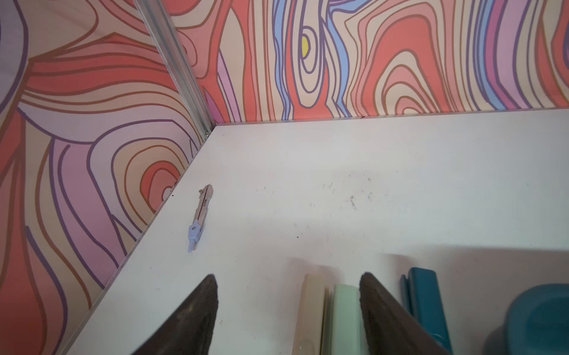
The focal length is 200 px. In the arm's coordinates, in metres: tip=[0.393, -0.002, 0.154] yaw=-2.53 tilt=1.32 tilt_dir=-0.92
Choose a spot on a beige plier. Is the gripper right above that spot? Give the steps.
Beige plier: at (311, 307)
Where the gripper would land: (299, 339)
Offset right in the image ≈ 0.012 m
Offset up in the image ≈ 0.020 m
Image right, in the arm's axes = (cos(yaw), sin(yaw)) = (cos(-2.53), sin(-2.53)) = (-0.819, -0.574)
Image up, in the arm's axes = (-sin(yaw), cos(yaw)) = (0.574, -0.819)
Move = offset right * image right + offset up * image up = 0.012 * (-0.819, -0.574) + 0.020 * (0.574, -0.819) = (0.002, -0.023) m
Target = tip + move = (0.393, -0.002) + (0.002, -0.023) = (0.395, -0.025) m
Distance to move = sqrt(0.002^2 + (-0.023)^2) = 0.023 m
Lined up (within 0.02 m)? 0.023 >= 0.02, so no
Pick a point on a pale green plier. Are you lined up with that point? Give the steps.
Pale green plier: at (345, 313)
Where the gripper would land: (299, 339)
Offset right in the image ≈ 0.039 m
Offset up in the image ≈ 0.014 m
Image right, in the arm's axes = (cos(yaw), sin(yaw)) = (cos(-2.53), sin(-2.53)) = (-0.819, -0.574)
Image up, in the arm's axes = (-sin(yaw), cos(yaw)) = (0.574, -0.819)
Move = offset right * image right + offset up * image up = 0.039 * (-0.819, -0.574) + 0.014 * (0.574, -0.819) = (-0.024, -0.034) m
Target = tip + move = (0.393, -0.002) + (-0.024, -0.034) = (0.369, -0.036) m
Distance to move = sqrt((-0.024)^2 + (-0.034)^2) = 0.042 m
Lined up (within 0.02 m)? 0.042 >= 0.02, so no
